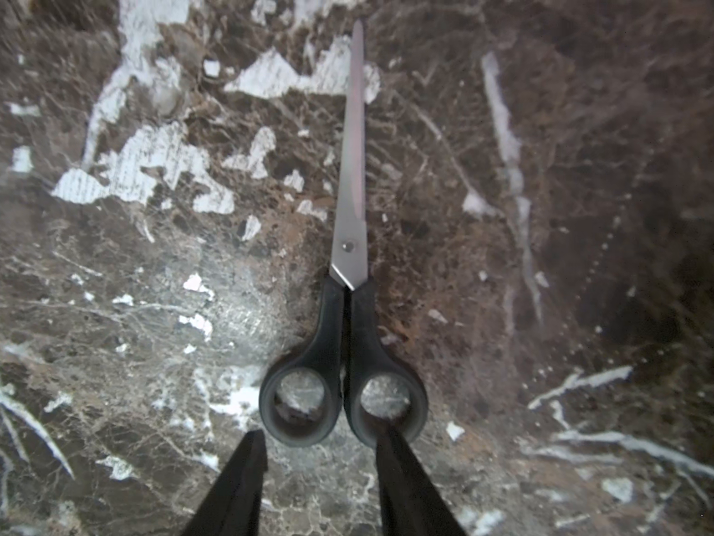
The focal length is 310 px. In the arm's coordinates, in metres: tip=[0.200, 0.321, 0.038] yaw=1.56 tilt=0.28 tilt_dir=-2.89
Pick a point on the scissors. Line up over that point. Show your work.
Scissors: pixel (344, 348)
Going straight down, the gripper lands at: (320, 401)
Error right in the picture ≈ 0.009 m
Error up in the picture ≈ 0.020 m
Picture right, in the arm's axes = (cos(yaw), sin(yaw)) = (cos(1.56), sin(1.56)) = (0.011, 1.000)
Picture up, in the arm's axes = (-sin(yaw), cos(yaw)) = (-1.000, 0.011)
Move = error right · picture right + error up · picture up = 0.009 · (0.011, 1.000) + 0.020 · (-1.000, 0.011) = (-0.020, 0.009) m
New position = tip + move = (0.200, 0.321) + (-0.020, 0.009) = (0.180, 0.330) m
Length of the move = √((-0.020)² + 0.009²) = 0.022 m
Lined up already (within 0.02 m)? 0.022 ≥ 0.02, so no
